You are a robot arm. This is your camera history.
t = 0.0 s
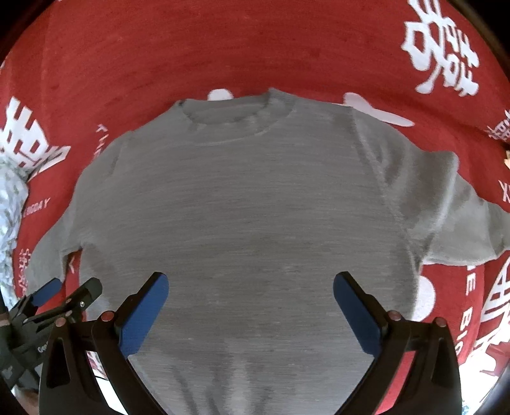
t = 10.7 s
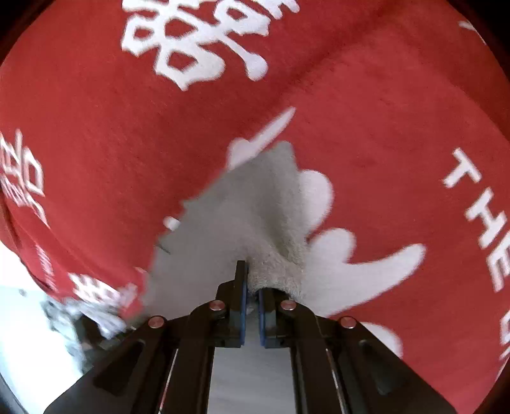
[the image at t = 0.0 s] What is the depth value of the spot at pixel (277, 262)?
Looks like 7 inches.

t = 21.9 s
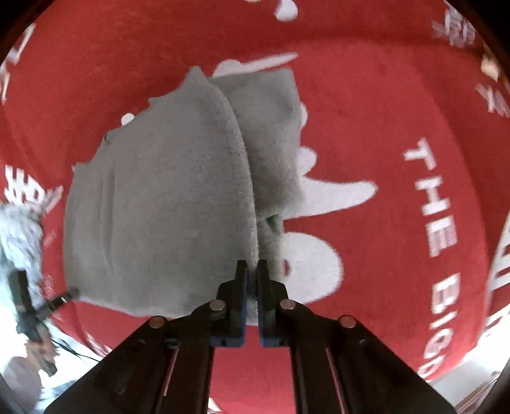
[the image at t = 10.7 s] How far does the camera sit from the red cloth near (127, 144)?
Looks like 8 inches.

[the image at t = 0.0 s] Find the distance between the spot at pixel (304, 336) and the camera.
Estimated at 6 inches.

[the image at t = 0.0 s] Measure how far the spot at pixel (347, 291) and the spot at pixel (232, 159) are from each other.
Roughly 7 inches in a straight line.

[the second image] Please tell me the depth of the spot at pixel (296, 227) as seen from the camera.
Somewhere near 6 inches.

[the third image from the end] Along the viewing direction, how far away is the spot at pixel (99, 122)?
Looks like 10 inches.

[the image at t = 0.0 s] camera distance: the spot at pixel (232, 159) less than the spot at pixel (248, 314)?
Nope

